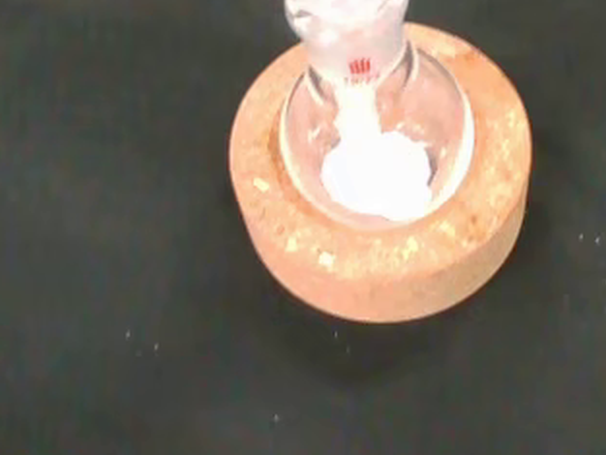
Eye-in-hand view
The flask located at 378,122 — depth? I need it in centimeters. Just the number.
28.4
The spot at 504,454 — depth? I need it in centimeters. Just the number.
29.8
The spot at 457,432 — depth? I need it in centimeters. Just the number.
30.1
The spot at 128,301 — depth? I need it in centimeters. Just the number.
32.7
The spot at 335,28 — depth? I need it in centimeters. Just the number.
24.5
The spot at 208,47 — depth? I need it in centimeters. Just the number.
36.3
